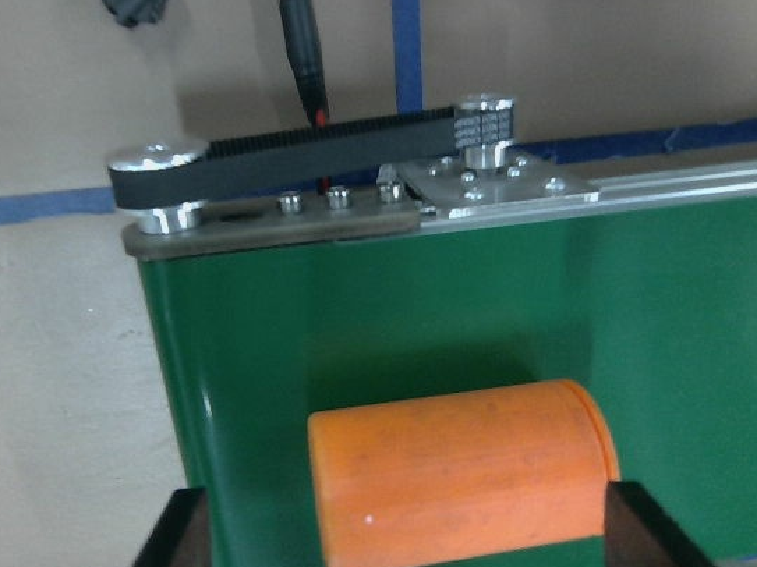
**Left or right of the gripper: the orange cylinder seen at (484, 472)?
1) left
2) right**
2) right

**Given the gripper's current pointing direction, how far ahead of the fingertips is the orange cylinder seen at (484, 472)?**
1.6 centimeters

